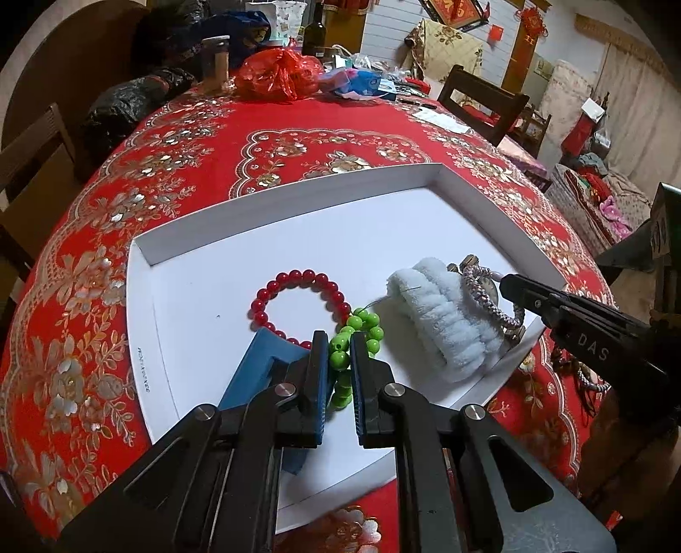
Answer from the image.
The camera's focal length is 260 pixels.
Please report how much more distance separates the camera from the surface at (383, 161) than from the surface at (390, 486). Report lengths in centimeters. Approx. 22.3 centimeters.
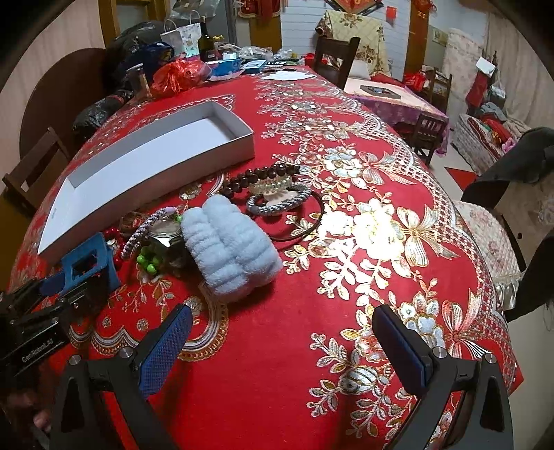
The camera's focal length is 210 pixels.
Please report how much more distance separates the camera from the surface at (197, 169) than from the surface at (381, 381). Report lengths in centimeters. Approx. 10.9 centimeters.
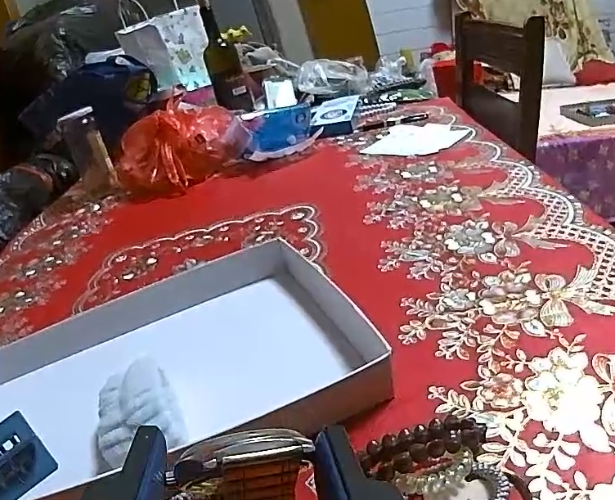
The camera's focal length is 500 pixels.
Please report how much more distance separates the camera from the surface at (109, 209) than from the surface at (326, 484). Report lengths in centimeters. Approx. 74.7 centimeters.
